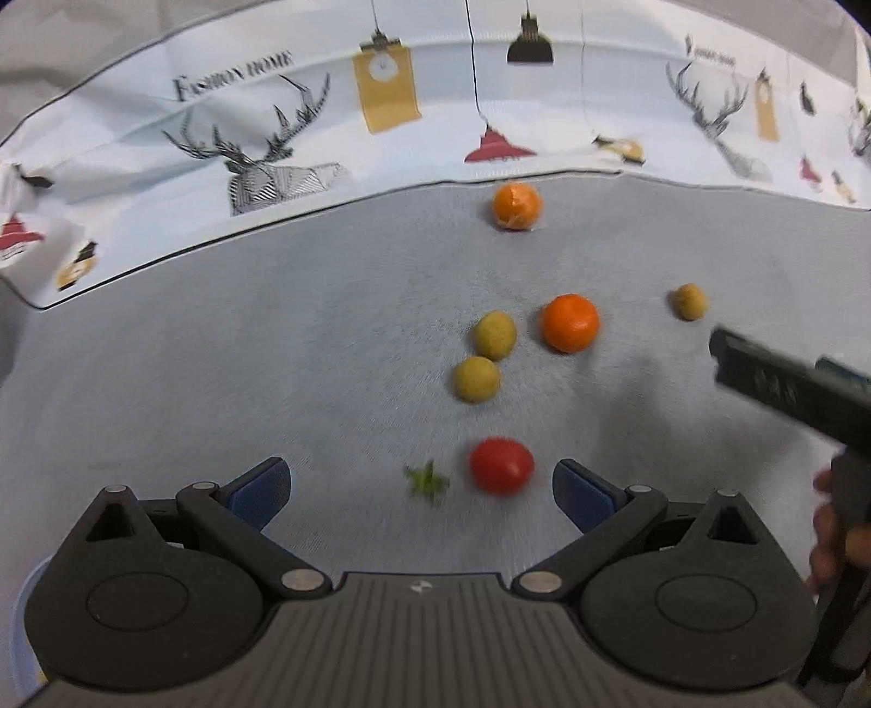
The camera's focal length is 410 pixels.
Operator: What is the direct line distance between the grey cloth at <271, 354> and the small green stem at <428, 482>?
Robot: 13.2cm.
Operator: How far does the red tomato at <501, 465> lie from the point of view of this shot?
Robot: 19.6cm.
Operator: i need the depth for the orange at <569, 323>
Robot: 23.6cm.
Operator: To pick up the red tomato at <501, 465>, how wide is it across?
Robot: 3.5cm.
Operator: Between the small green stem at <428, 482> and the white patterned cloth at <304, 124>, which is at greater depth?
Robot: The white patterned cloth.
Operator: Say how far the red tomato at <501, 465> is from the small yellow-green fruit at <688, 300>.
Robot: 19.9cm.
